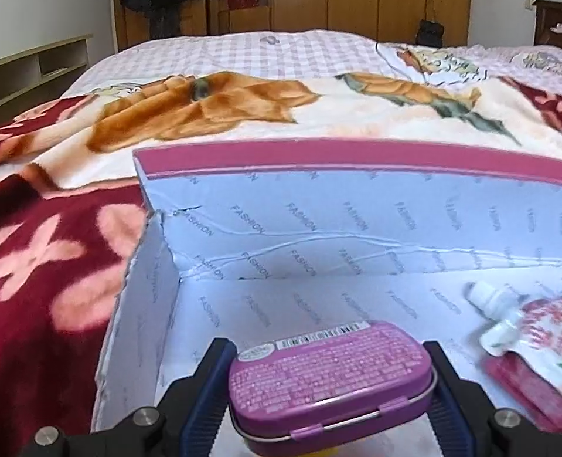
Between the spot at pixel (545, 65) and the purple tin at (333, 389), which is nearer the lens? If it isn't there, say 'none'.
purple tin at (333, 389)
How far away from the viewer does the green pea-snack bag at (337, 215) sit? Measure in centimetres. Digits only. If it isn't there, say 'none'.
none
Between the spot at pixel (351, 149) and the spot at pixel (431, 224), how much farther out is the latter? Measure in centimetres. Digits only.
3.2
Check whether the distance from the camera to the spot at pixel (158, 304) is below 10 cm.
no
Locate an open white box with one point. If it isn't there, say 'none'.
(397, 234)
